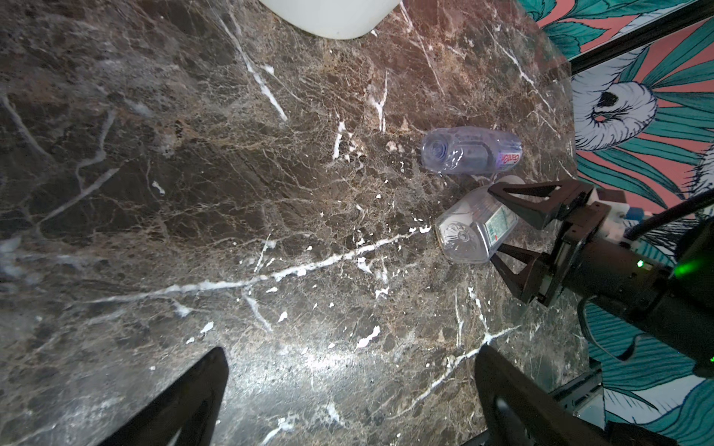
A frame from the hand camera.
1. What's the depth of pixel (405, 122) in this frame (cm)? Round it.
Around 30 cm.
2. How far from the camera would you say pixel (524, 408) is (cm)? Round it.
Around 7 cm.
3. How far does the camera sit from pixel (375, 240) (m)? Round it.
Around 0.27 m.
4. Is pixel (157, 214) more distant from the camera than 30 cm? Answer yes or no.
No.
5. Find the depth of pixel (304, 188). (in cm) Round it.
Around 22 cm.
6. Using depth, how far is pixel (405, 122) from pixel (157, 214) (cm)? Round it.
Around 26 cm.
